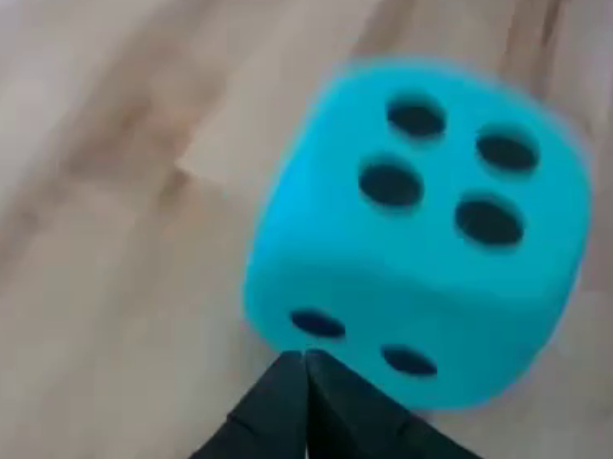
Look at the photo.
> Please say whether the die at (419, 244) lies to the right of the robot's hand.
yes
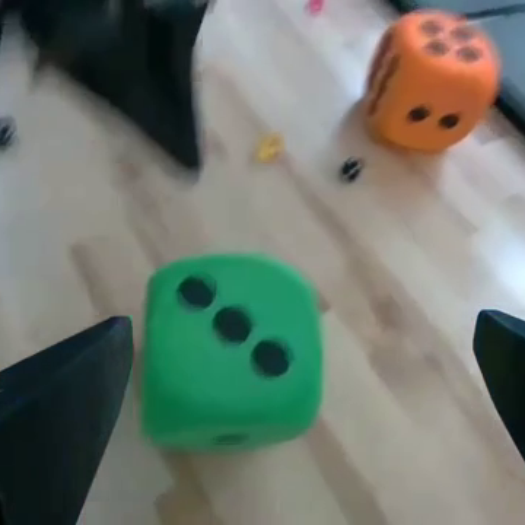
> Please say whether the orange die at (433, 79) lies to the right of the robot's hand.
yes
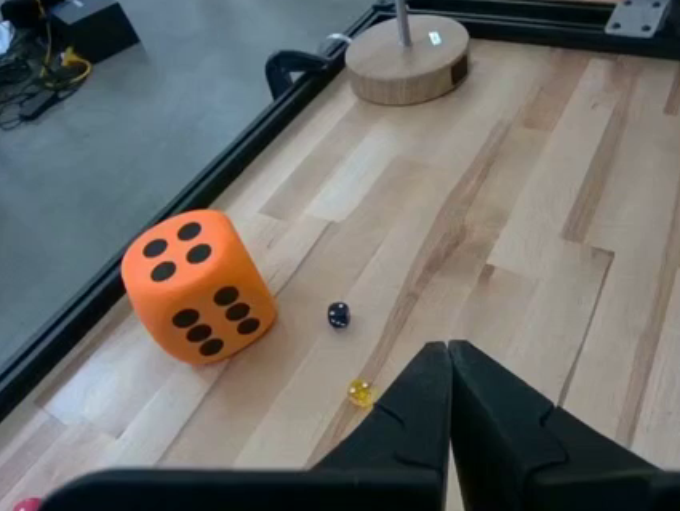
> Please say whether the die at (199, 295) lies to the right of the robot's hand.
no
